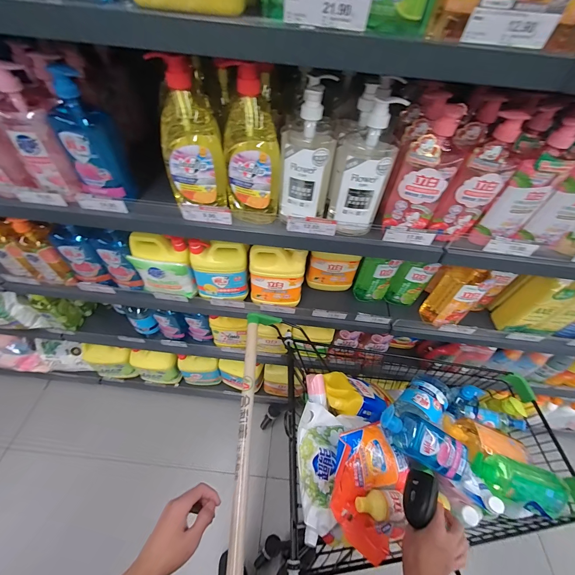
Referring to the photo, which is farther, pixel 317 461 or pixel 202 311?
pixel 202 311

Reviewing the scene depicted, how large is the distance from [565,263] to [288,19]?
0.731 m

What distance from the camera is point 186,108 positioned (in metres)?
0.473

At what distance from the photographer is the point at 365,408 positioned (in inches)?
32.84

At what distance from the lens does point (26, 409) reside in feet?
4.735

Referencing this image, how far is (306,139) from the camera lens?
49.8 centimetres

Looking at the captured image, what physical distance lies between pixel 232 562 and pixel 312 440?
25.6cm

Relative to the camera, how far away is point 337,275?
86.4 cm

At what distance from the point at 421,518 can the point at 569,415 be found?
135.2 cm

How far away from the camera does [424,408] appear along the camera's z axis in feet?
2.640

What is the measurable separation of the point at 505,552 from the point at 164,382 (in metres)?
1.864

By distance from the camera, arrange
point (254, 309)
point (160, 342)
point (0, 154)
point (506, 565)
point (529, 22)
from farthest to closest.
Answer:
1. point (506, 565)
2. point (160, 342)
3. point (254, 309)
4. point (0, 154)
5. point (529, 22)

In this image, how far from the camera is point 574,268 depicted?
0.633 m

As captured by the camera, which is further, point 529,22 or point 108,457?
point 108,457

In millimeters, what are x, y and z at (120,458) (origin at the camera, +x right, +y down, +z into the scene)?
(-917, 936, 1516)

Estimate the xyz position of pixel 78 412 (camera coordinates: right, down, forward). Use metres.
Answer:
(-1.147, 0.686, 1.519)

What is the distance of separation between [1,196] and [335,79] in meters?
0.754

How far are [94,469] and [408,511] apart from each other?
164.6 cm

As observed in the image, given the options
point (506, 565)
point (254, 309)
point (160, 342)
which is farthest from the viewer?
point (506, 565)

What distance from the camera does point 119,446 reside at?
1535 mm

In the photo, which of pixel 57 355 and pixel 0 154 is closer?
pixel 0 154

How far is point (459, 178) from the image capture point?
1.670 feet

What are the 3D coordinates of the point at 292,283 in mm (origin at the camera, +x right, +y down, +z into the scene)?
(15, -12, 769)
